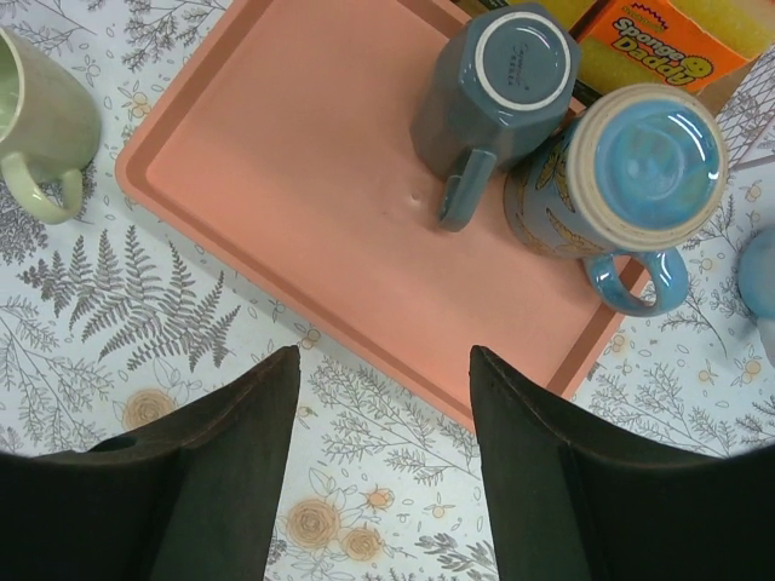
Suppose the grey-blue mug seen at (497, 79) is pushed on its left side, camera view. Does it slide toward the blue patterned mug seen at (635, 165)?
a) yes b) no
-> a
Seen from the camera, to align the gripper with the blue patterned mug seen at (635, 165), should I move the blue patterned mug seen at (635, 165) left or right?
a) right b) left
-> b
